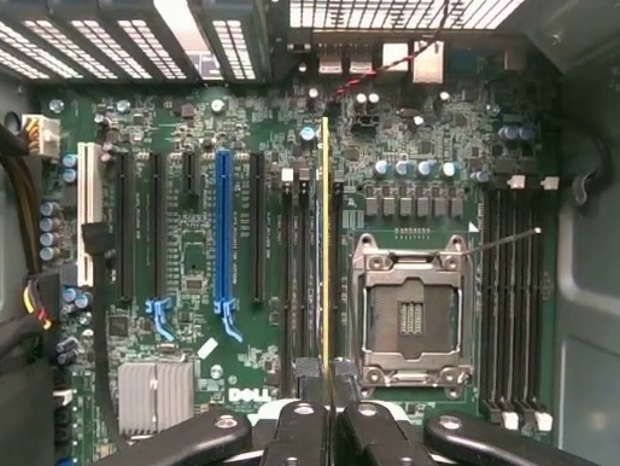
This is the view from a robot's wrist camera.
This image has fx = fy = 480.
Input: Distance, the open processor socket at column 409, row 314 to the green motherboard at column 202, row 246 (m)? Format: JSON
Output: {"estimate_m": 0.135}
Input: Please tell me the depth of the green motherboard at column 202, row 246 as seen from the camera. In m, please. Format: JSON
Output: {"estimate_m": 0.294}
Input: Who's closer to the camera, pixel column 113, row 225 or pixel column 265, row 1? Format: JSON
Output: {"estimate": "pixel column 265, row 1"}
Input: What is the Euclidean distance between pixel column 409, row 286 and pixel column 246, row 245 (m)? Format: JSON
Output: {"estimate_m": 0.104}
